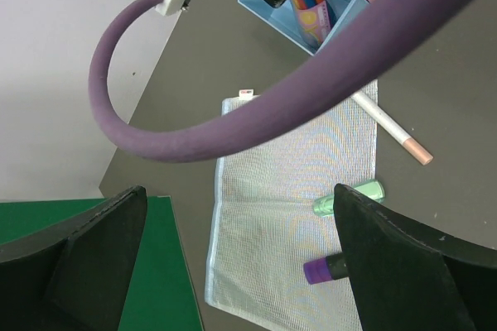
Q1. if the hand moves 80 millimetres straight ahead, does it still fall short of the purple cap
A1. no

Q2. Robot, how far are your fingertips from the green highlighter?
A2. ~256 millimetres

